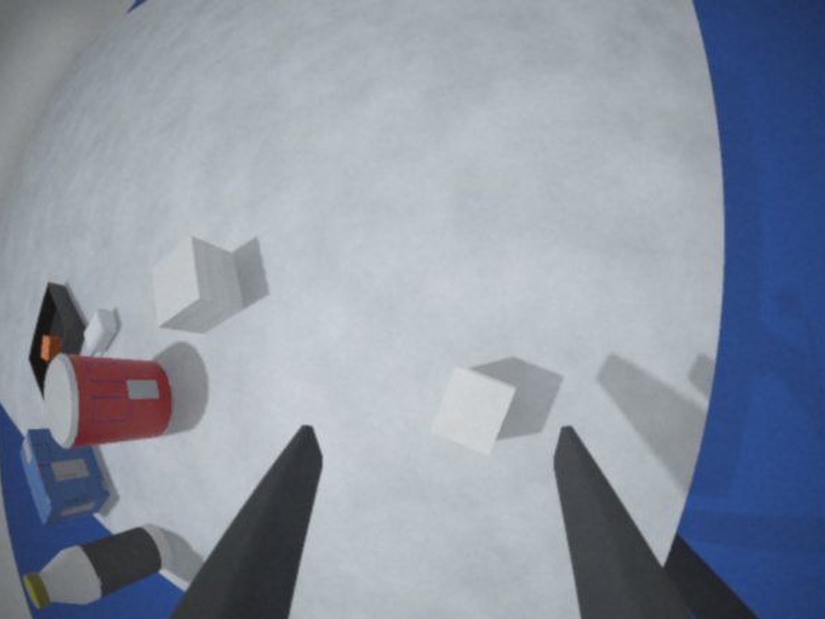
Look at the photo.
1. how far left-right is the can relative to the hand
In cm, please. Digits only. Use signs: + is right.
-25.9
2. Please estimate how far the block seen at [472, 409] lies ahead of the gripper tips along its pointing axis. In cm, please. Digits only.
8.0
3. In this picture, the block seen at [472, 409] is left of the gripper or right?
right
